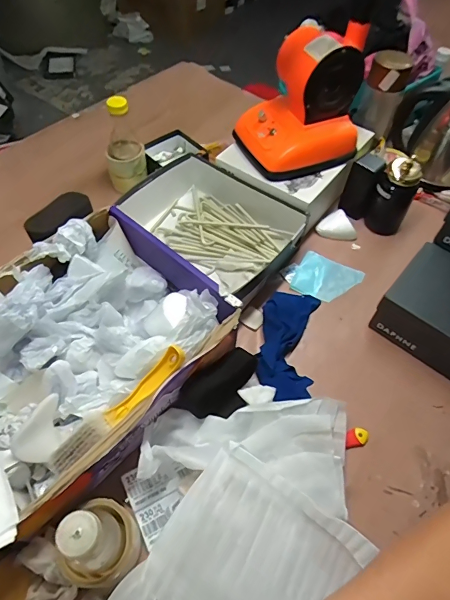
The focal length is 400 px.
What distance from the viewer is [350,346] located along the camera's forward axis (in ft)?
2.362

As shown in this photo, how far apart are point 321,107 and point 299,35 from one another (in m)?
0.122

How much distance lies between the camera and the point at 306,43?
2.269 feet

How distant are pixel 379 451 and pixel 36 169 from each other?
87.3cm

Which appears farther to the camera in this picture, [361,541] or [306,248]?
[306,248]

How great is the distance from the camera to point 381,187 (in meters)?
0.793

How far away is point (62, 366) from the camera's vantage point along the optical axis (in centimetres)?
55.3

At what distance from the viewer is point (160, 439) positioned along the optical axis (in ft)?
1.871

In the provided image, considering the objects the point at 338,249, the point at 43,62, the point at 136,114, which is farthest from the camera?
the point at 43,62

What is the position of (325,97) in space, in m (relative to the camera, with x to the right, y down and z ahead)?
(0.183, -0.368, 0.733)

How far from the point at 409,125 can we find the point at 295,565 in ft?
3.168

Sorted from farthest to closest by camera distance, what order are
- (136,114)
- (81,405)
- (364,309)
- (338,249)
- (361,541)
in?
(136,114) > (338,249) > (364,309) > (81,405) > (361,541)

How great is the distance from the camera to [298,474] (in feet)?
1.812

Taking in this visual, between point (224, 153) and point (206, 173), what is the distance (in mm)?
62

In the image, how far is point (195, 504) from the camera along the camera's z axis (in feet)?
1.579

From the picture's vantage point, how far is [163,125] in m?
1.129

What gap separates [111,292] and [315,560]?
448 millimetres

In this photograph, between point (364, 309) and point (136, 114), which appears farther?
point (136, 114)

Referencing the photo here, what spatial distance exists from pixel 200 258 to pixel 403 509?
0.537m

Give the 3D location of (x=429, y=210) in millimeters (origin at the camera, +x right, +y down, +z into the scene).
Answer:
(465, -203, 918)

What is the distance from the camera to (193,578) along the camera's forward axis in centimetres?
44.3

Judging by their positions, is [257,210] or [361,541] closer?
[361,541]

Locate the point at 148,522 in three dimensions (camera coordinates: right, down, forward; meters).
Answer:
(-0.103, 0.300, 0.545)
